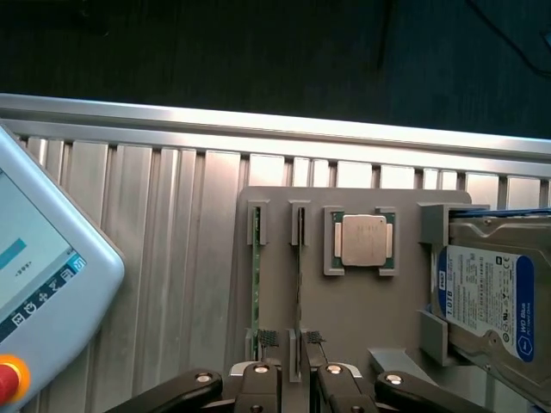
Are the camera and the ram located at (299, 268) separated by more than 620 millimetres? (yes/no) -> No.
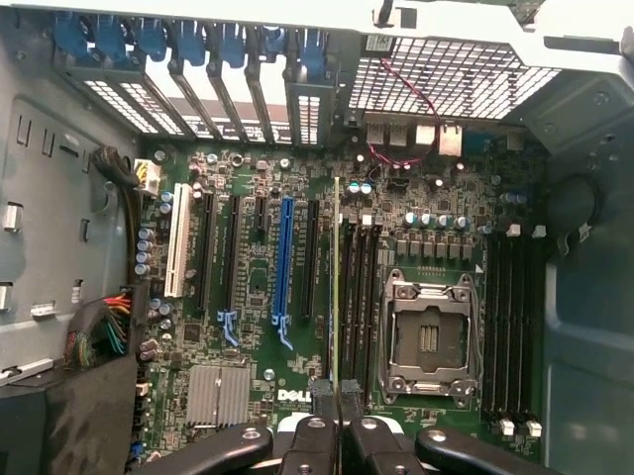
Are the camera and the empty processor socket located at (431, 335) separated by more than 500 millimetres? (yes/no) -> No.
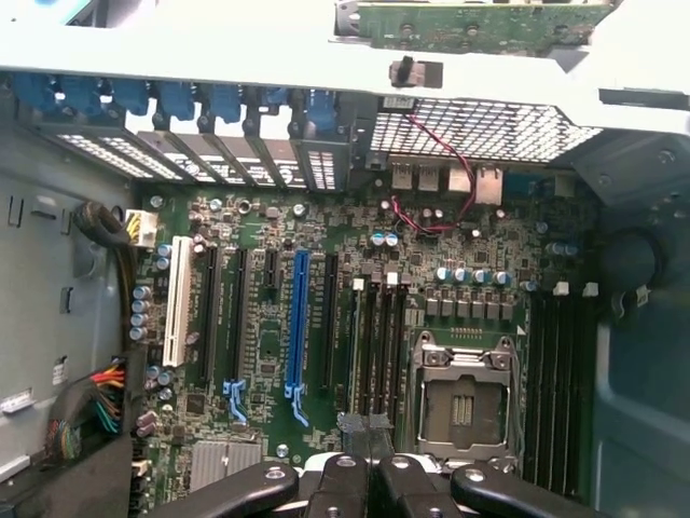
Are the camera and the open processor socket located at (464, 404) separated by more than 600 millimetres? (yes/no) -> No.
